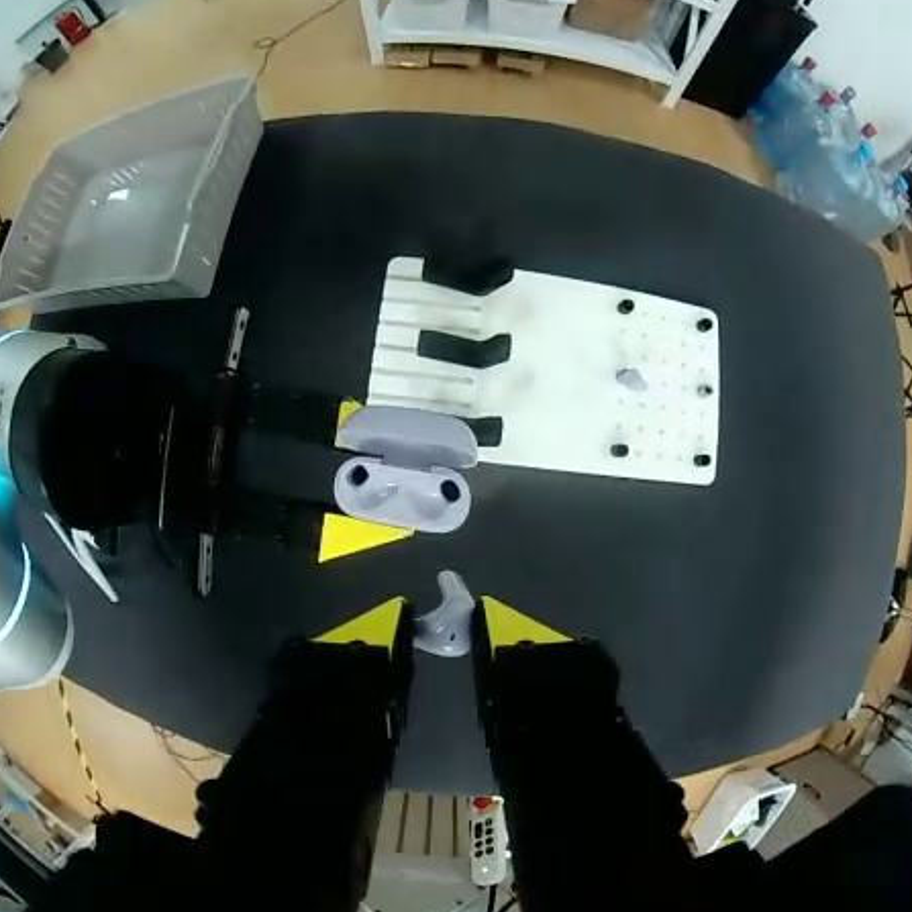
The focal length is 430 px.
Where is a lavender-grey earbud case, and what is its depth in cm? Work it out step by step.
Location: (402, 484)
Edges: (397, 524), (411, 408)
Size in the image = √((411 - 397)² + (524 - 408)²) = 117 px
Actual size ≈ 4.1 cm
Distance from the camera = focal length × actual size / size in the image = 430 × 4.1 / 117 = 15.1 cm
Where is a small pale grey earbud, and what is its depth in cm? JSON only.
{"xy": [439, 631], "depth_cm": 10.4}
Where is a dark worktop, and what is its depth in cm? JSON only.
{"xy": [753, 504], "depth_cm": 33.1}
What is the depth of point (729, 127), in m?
1.15
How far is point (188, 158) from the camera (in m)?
0.34
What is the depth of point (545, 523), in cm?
32.9
